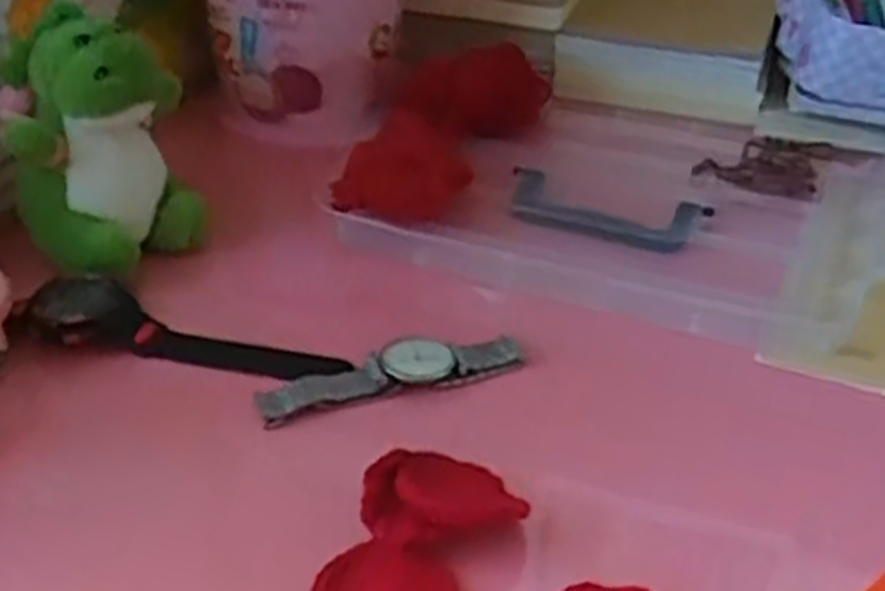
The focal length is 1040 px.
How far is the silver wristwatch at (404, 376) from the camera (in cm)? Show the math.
Endpoints: (253, 402), (518, 342)
Real size: about 11.8 cm
Size in pixels = sqrt((518 - 253)^2 + (402 - 342)^2) = 272 px
Depth = focal length * real size / size in pixels = 1040 * 11.8 / 272 = 45.1 cm
